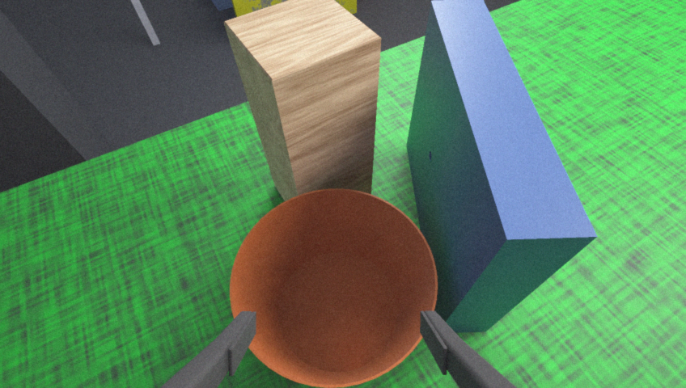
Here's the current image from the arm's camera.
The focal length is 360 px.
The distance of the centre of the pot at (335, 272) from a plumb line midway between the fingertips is 2.1 in.
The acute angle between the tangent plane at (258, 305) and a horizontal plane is 75 degrees.
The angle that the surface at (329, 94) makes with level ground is 90 degrees.
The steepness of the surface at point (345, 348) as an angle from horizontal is 0 degrees.
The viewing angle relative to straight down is 35 degrees.
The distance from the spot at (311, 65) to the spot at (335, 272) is 7.2 in.
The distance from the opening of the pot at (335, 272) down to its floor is 2.9 in.
